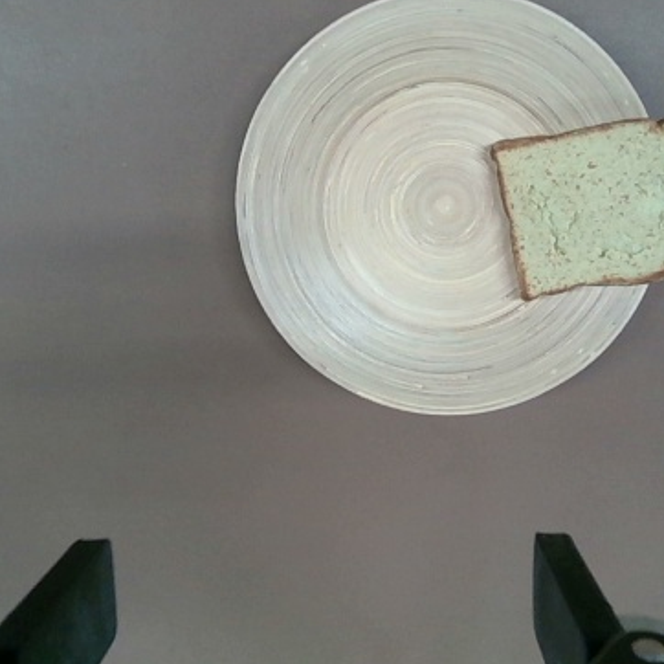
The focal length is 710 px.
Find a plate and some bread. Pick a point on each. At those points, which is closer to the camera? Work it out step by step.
Plate: pixel (373, 228), depth ≈ 53.8 cm
Bread: pixel (613, 204), depth ≈ 47.8 cm
Compare the depths: 47.8 < 53.8
Closer: bread
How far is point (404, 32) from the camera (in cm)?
48.4
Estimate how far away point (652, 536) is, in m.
0.60
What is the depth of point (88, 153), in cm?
54.7
